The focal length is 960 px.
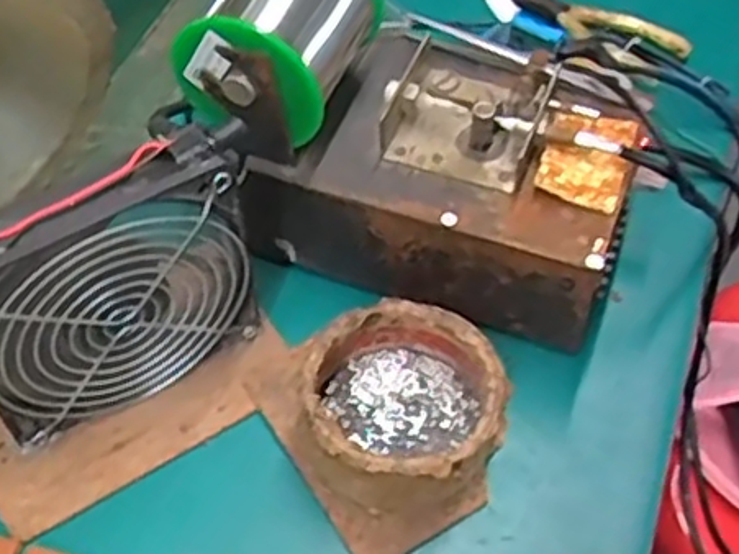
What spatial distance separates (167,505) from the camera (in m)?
0.408

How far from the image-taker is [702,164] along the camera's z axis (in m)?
0.516

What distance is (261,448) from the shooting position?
1.393ft

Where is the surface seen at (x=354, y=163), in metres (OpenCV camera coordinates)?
(-0.007, -0.052, 0.440)

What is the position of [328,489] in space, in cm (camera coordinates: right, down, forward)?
(-1.8, 9.1, 40.9)

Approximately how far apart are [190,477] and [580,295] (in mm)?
186

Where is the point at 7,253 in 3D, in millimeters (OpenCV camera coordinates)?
(-128, -8, 338)

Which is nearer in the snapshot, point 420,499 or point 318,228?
point 420,499

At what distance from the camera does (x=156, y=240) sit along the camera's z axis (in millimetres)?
368

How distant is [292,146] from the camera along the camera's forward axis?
0.421m

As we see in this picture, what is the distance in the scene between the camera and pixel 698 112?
53.6 centimetres

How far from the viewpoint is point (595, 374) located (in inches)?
18.07

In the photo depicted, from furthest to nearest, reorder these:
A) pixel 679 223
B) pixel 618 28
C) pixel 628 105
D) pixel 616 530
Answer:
1. pixel 618 28
2. pixel 679 223
3. pixel 628 105
4. pixel 616 530

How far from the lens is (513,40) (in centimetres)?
57.0

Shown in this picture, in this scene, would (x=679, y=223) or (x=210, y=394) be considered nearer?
(x=210, y=394)

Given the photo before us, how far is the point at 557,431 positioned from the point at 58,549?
0.221 meters

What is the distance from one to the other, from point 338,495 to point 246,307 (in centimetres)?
9.8

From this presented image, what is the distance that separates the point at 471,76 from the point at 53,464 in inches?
10.43

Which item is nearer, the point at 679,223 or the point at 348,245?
the point at 348,245

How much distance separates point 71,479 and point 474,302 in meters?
0.196

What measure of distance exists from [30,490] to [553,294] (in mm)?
242

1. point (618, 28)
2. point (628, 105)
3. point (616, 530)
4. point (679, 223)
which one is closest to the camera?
point (616, 530)

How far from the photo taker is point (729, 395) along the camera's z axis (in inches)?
26.73
